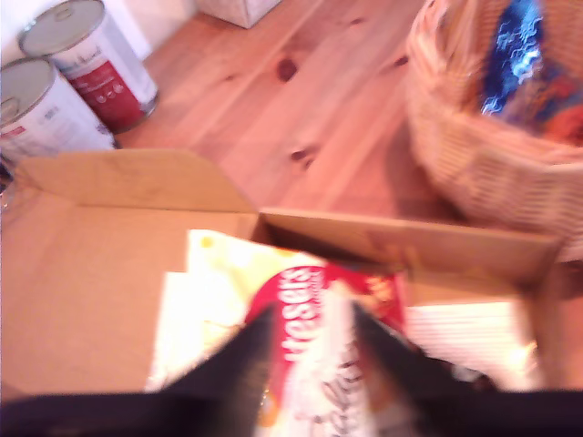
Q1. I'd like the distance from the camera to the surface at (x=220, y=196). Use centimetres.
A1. Somewhere near 30.7 cm.

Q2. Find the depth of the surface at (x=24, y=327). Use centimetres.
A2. The camera is 33.2 cm from the surface at (x=24, y=327).

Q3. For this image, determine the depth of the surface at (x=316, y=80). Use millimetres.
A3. The camera is 483 mm from the surface at (x=316, y=80).

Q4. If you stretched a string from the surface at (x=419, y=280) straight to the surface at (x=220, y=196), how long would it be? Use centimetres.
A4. About 16.3 cm, straight-line.

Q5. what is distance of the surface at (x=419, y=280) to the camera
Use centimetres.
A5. Maybe 31.4 cm.

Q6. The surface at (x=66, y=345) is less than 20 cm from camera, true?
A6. no

